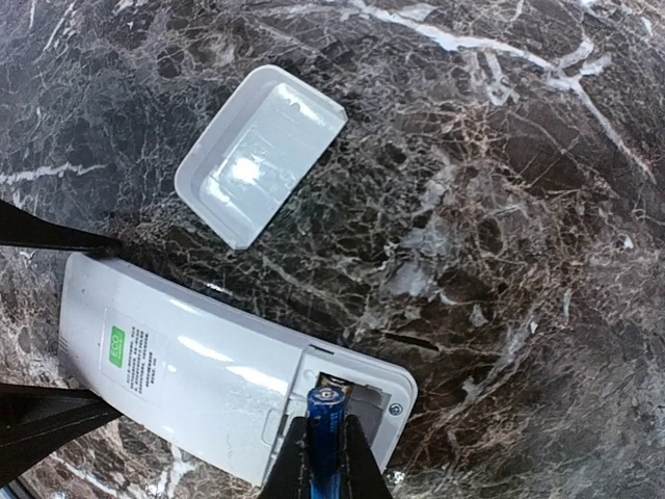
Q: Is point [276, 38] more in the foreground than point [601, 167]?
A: No
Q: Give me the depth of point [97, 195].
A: The depth is 13.8 cm.
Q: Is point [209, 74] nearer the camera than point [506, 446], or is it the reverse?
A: Closer: point [506, 446]
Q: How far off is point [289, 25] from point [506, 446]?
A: roughly 17.1 cm
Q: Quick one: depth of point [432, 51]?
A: 10.6 cm.
